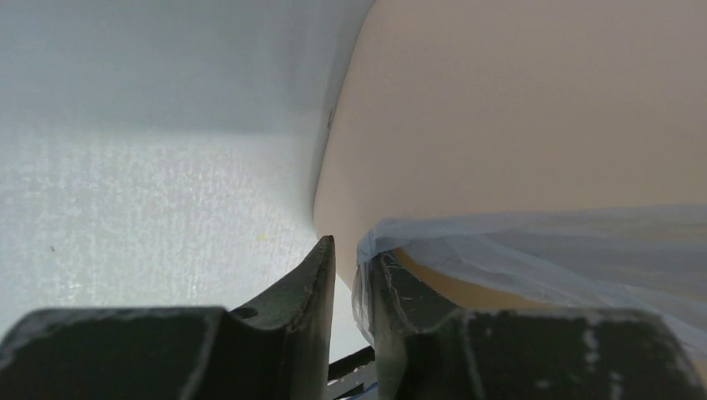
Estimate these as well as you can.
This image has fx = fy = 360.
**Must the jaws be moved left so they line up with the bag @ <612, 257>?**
No.

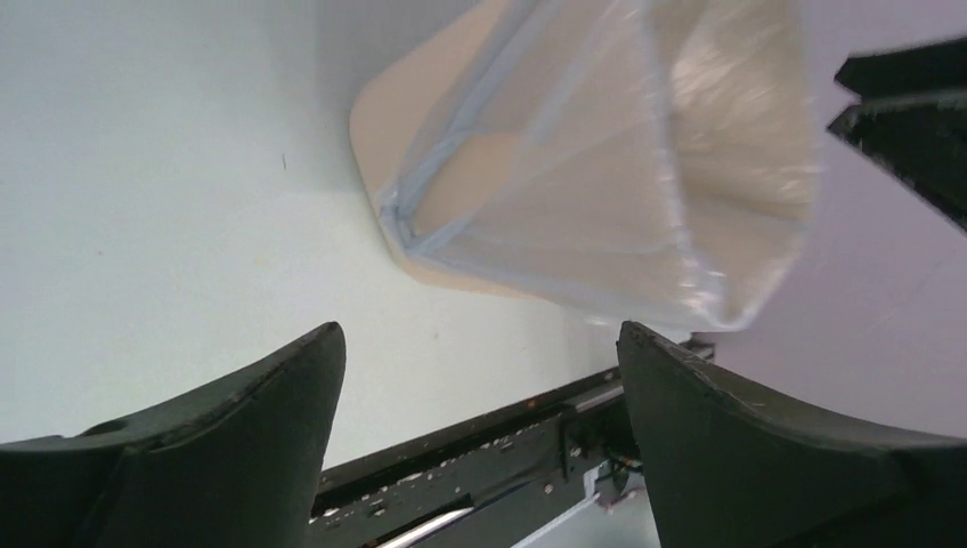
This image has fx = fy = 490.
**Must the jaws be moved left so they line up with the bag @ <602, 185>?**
No.

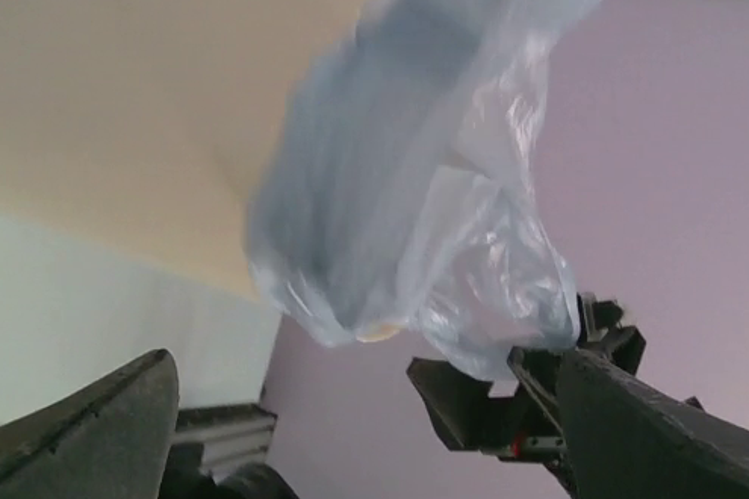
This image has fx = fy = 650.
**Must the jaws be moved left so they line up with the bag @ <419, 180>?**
No.

